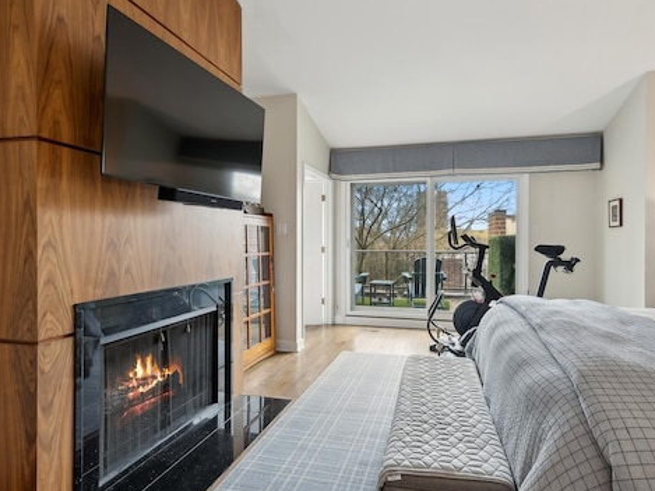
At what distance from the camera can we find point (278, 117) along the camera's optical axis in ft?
12.5

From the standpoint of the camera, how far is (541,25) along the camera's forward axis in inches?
103

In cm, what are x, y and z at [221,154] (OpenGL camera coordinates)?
(-55, 49, -210)

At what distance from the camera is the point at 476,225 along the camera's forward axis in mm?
4508

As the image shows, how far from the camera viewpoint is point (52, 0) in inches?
57.2

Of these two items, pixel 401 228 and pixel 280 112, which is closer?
pixel 280 112

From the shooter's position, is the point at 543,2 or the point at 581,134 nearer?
the point at 543,2

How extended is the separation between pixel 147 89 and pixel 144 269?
77cm

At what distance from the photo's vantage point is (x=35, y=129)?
140 cm

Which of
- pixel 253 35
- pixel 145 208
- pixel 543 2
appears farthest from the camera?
pixel 253 35

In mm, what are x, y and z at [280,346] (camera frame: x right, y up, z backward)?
(-439, -978, -3778)

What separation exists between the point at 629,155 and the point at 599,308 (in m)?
2.19

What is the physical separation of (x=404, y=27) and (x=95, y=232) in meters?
2.46

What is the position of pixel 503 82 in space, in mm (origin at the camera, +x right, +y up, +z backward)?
(1577, 1450, -3288)

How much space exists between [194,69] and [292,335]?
8.34 ft

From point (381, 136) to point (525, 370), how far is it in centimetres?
356

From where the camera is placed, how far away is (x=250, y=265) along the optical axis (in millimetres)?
3425

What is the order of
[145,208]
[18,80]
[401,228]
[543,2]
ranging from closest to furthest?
[18,80]
[145,208]
[543,2]
[401,228]

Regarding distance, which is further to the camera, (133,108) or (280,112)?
(280,112)

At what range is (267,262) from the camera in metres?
3.74

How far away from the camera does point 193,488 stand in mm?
1673

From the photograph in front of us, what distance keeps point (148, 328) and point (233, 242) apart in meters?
0.81

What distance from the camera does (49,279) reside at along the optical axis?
56.3 inches
